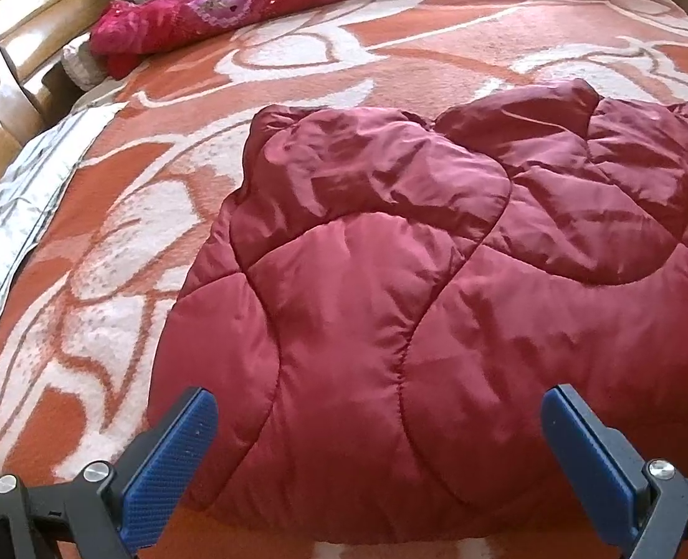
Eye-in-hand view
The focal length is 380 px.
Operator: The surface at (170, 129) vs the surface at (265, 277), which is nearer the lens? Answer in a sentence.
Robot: The surface at (265, 277) is in front.
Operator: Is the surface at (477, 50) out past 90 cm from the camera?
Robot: no
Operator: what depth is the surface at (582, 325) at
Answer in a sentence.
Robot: The surface at (582, 325) sits about 14.5 cm away.
